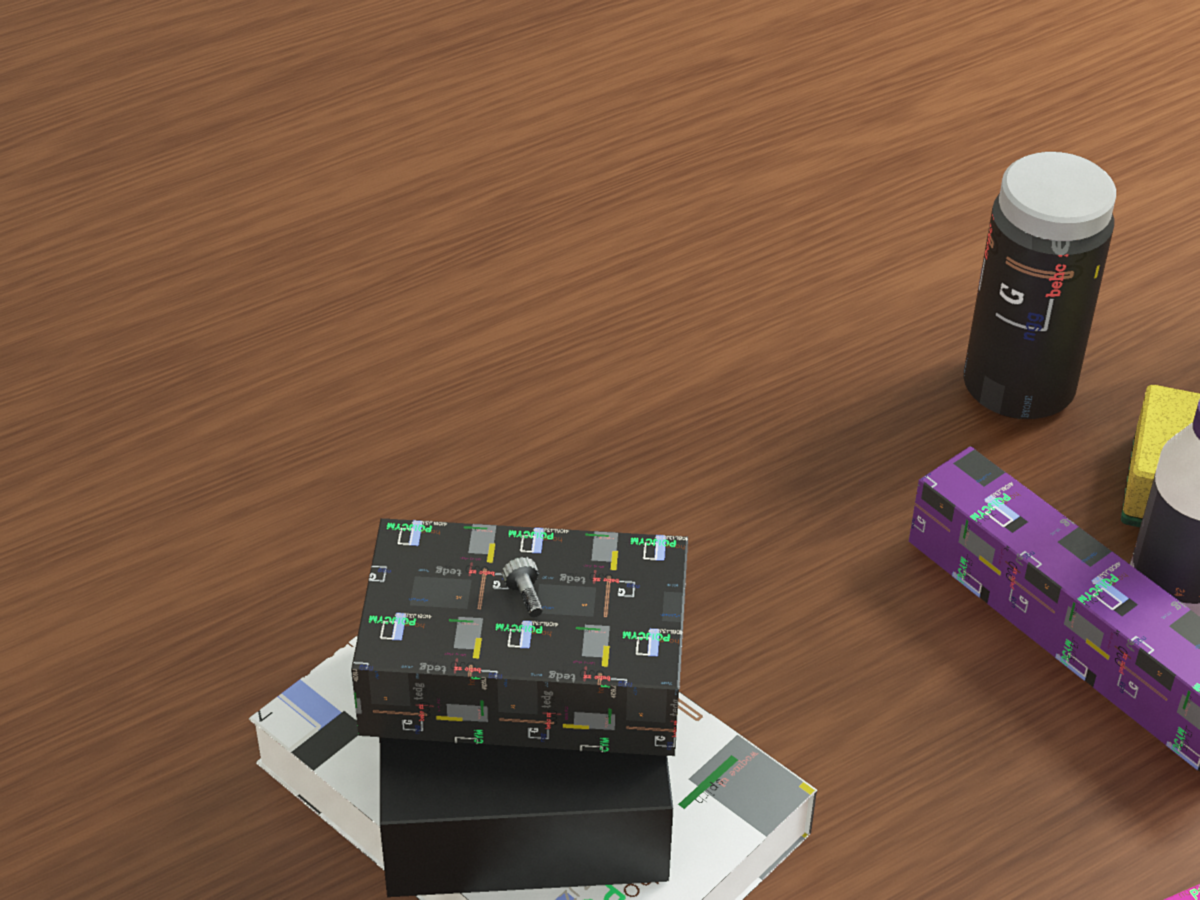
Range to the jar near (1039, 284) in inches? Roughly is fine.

43 in

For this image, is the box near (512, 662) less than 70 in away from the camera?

yes

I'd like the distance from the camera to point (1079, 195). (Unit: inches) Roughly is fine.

42 in

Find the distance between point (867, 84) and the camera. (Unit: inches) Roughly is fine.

54 in

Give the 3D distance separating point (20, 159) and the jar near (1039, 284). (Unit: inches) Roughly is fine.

24 in

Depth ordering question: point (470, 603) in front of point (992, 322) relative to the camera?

yes

